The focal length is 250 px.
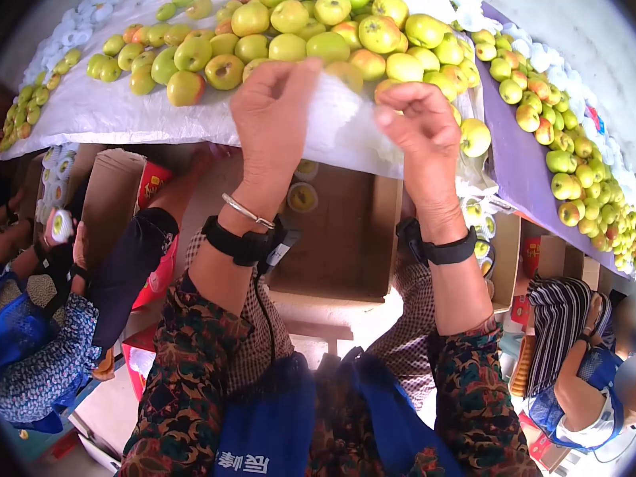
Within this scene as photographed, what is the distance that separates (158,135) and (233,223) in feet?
0.934

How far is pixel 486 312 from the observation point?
0.781ft

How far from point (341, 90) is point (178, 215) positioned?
50.7 cm

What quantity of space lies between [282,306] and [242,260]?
21.64 inches

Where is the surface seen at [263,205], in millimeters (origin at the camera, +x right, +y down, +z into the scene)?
(-48, -30, 213)

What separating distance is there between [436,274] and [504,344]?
2.866 ft

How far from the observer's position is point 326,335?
74.7 centimetres

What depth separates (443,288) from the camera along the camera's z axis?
0.863 ft

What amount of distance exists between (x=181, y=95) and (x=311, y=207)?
1.556 ft

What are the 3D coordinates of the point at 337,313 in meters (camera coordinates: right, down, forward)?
(0.060, 0.239, 0.757)

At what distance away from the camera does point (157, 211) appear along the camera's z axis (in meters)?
0.516

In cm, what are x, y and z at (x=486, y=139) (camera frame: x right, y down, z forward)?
(29.4, -17.8, 32.7)

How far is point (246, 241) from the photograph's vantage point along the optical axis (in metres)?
0.225

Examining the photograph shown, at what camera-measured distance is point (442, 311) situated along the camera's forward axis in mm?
275

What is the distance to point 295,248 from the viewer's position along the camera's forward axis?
2.474 feet

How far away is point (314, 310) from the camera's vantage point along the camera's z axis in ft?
2.475

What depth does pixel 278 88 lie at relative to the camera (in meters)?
0.197

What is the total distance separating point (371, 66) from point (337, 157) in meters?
0.168
